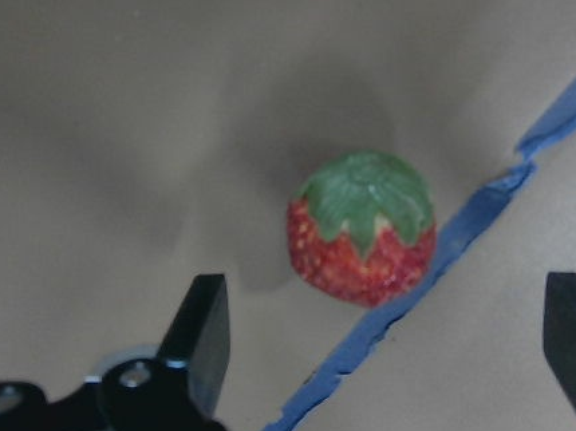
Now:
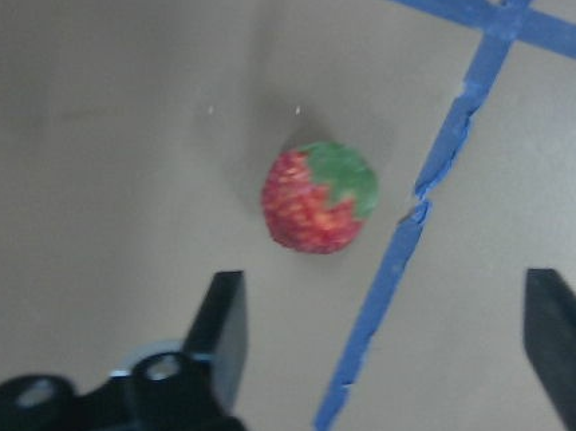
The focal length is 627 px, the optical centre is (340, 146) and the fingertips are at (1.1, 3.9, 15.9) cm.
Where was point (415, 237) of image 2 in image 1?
[497, 209]
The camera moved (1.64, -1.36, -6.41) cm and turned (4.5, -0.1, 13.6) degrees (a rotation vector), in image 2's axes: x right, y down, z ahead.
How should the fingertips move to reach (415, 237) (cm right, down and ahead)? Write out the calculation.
Match in image 1: (497, 209)
Lens distortion: small
Corrected for the turn = (497, 209) rotated by (-4.5, 0.1, -13.6) degrees = (516, 219)
Shift in x = 516 − 415 = 101 px
Pixels from centre = 516 − 340 = 176 px
Depth = (focal length × move right − pixels from centre × move ahead) / shift = (627 × 1.64 − 176 × (-6.41)) / 101 = (1028.28 − (-1128.16)) / 101 = 2156.44 / 101 = 21.4 cm
Right of the camera = (x − centre x) × depth / focal length = (415 − 340) × 21.4 / 627 = 2.6 cm
Down from the camera = (y − centre y) × depth / focal length = (237 − 146) × 21.4 / 627 = 3.1 cm
Offset = (right, down, depth) − fingertips = (2.6, 3.1, 21.4) − (1.1, 3.9, 15.9) = (1.5, -0.8, 5.5) cm
Would closing now pinch that exact spot? no
